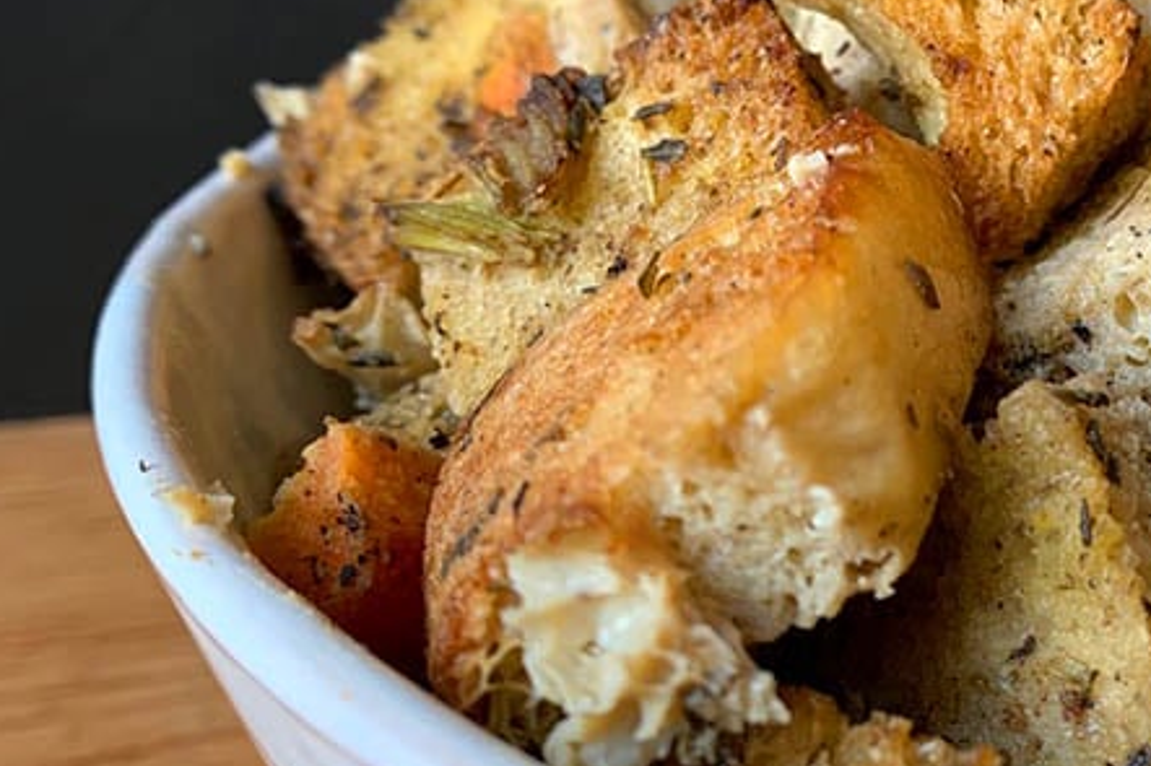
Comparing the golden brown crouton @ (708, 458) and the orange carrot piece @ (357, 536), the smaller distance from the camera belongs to the golden brown crouton.
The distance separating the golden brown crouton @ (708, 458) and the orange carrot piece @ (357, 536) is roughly 4 cm.
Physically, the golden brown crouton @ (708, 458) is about 4 cm in length.
